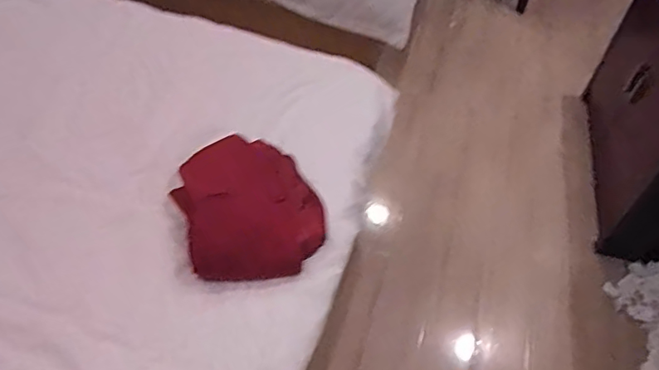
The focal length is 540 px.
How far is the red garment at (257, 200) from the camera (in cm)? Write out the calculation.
Edge pixels: (177, 205), (323, 206)
Physical span ≈ 30.7 cm
Apparent span = √((323 − 177)² + (206 − 205)²) = 146 px
Depth = focal length × physical span ÷ apparent span = 540 × 30.7 ÷ 146 = 113.5 cm
